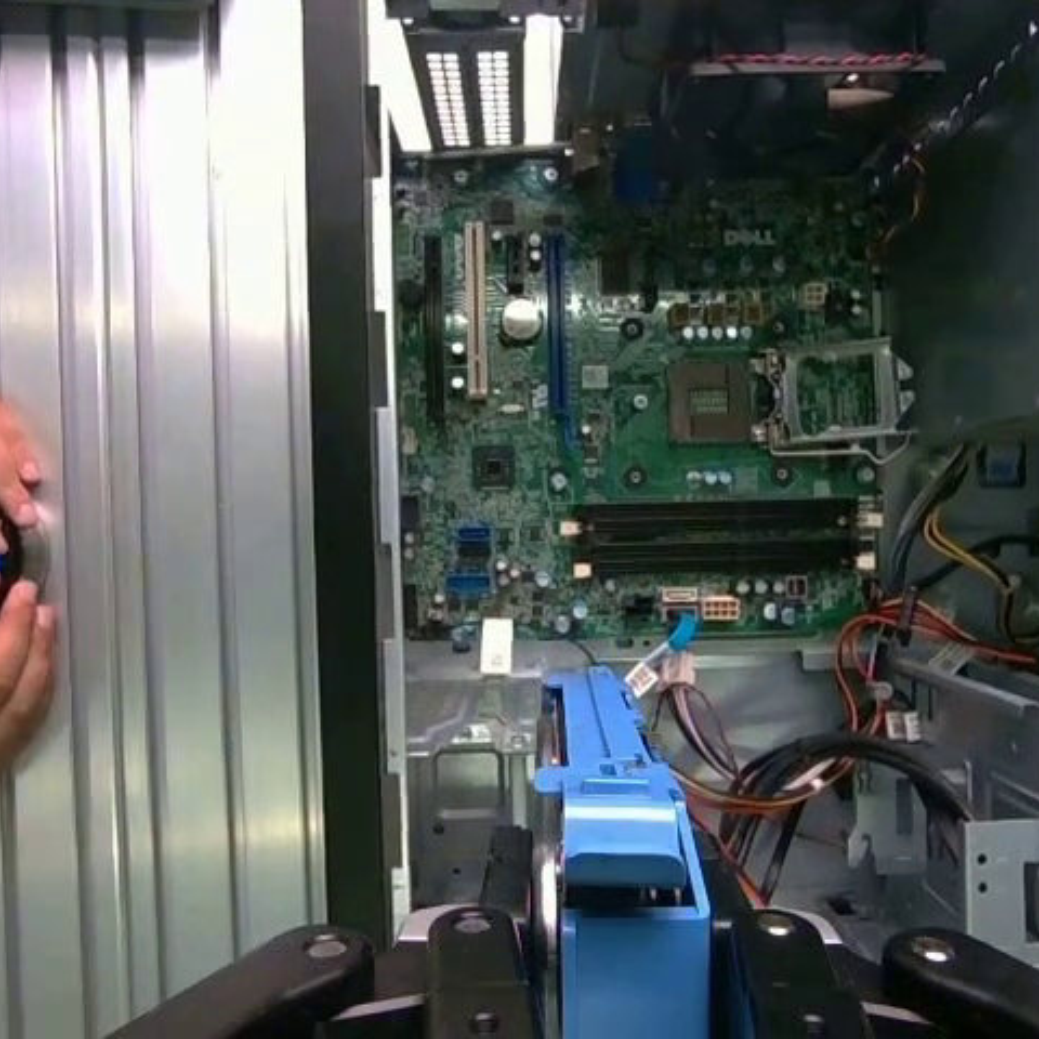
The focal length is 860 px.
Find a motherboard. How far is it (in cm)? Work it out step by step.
Position in the image: (650, 399)
Edge pixels: (649, 204), (654, 635)
Apparent span = √((654 - 649)² + (635 - 204)²) = 431 px
Physical span ≈ 22.0 cm
Depth = focal length · physical span / apparent span = 860 · 22.0 / 431 = 43.9 cm
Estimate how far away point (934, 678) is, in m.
0.373
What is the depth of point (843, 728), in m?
0.427
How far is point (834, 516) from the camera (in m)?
0.435
